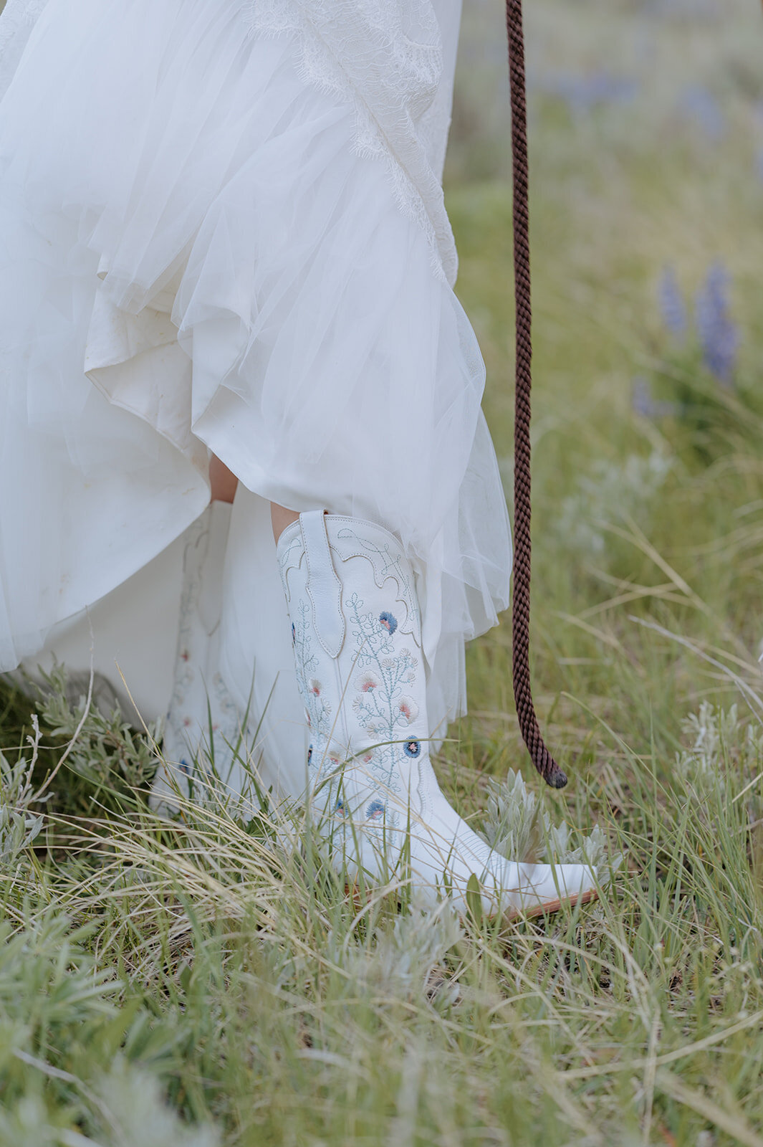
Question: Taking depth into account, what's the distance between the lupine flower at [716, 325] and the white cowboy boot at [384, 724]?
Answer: ~1.01 m

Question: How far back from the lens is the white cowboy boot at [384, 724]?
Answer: ~1.19 m

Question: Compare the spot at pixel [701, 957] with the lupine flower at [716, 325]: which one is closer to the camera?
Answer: the spot at pixel [701, 957]

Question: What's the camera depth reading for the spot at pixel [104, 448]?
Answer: ~1.26 m

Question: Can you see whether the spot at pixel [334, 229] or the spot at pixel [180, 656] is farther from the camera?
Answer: the spot at pixel [180, 656]

